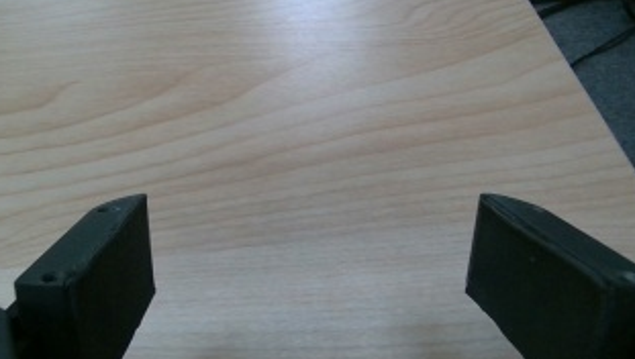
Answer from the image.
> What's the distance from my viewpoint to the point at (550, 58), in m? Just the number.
0.180
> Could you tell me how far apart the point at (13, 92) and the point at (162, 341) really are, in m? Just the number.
0.133
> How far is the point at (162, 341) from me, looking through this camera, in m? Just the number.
0.119
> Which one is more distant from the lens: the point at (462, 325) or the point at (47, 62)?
point at (47, 62)
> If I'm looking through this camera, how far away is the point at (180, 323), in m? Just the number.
0.122
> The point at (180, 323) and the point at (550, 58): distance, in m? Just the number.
0.165
